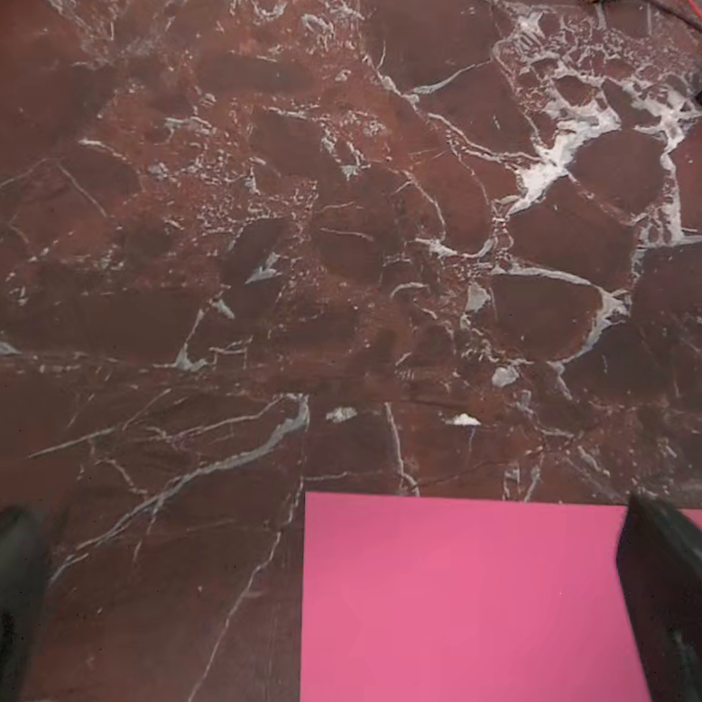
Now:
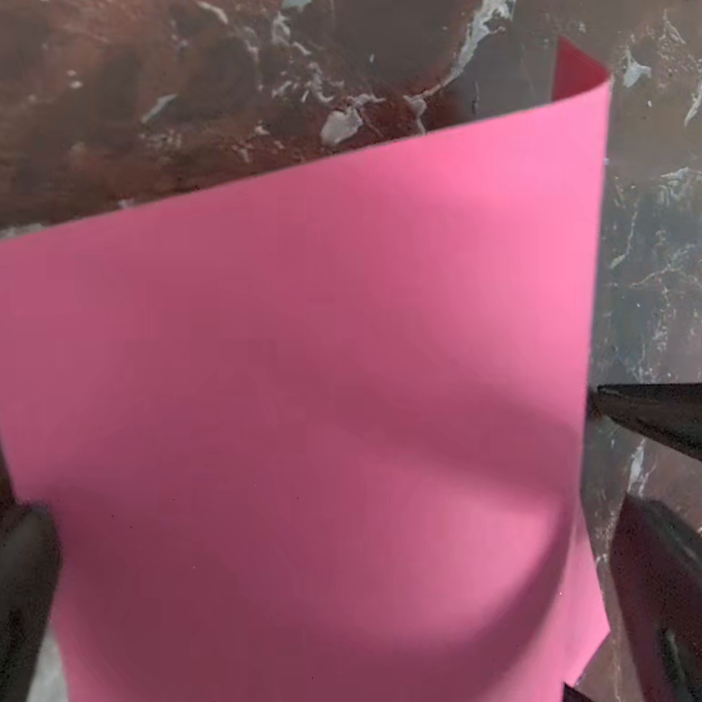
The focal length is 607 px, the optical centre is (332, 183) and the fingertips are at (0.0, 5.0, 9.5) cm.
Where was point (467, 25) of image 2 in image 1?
[592, 319]
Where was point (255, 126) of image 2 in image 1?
[453, 372]
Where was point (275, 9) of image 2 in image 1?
[461, 311]
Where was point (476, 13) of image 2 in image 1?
[599, 312]
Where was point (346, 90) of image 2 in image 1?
[506, 355]
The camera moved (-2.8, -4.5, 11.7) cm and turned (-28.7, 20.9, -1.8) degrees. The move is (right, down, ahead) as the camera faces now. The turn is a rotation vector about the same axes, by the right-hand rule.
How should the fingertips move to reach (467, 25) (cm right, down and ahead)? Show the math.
In image 1: (592, 319)
Lens distortion: small
Without the rotation = (592, 319) rotated by (28.7, -20.9, 1.8) degrees = (355, 10)
Shift in x = 355 − 467 = -112 px
Pixels from centre = 355 − 332 = 23 px
Depth = (focal length × move right − pixels from centre × move ahead) ÷ shift = (607 × (-2.8) − 23 × 11.7) ÷ (-112) = (-1699.6 − 269.1) ÷ (-112) = -1968.7 ÷ (-112) = 17.6 cm
Right of the camera ≈ 3.9 cm
Down from the camera ≈ -4.3 cm
From the fingertips = (right, down, depth) − fingertips = (3.9, -4.3, 17.6) − (0.0, 5.0, 9.5) = (3.9, -9.3, 8.1) cm
Would the fingertips close on that exact spot? no
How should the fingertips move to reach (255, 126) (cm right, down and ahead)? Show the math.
In image 1: (453, 372)
Lens distortion: small, but non-square pixels can throw off triangulation
Depth by eye ≈ 12.9 cm
Right of the camera = (x − centre x) × depth ÷ focal length = (255 − 332) × 12.9 ÷ 607 = -1.6 cm
Down from the camera = (y − centre y) × depth ÷ focal length = (126 − 183) × 12.9 ÷ 607 = -1.2 cm
From the fingertips = (right, down, depth) − fingertips = (-1.6, -1.2, 12.9) − (0.0, 5.0, 9.5) = (-1.6, -6.2, 3.4) cm
Would the fingertips close on that exact spot? no
